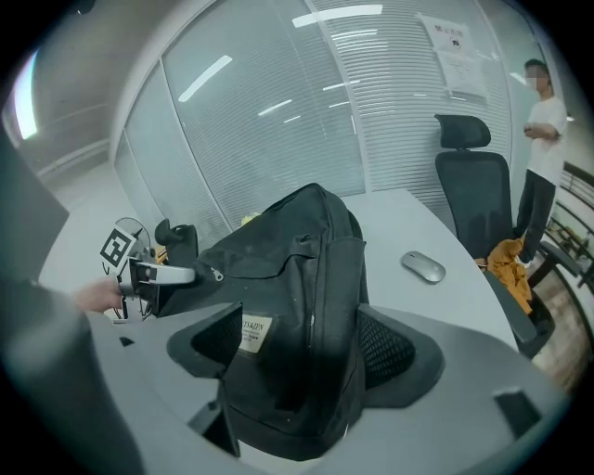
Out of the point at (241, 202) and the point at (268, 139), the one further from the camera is the point at (241, 202).
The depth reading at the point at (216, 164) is 0.83 m.
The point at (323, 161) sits 0.68 m from the camera.
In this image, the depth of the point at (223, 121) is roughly 0.65 m.
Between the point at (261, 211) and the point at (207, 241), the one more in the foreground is the point at (261, 211).
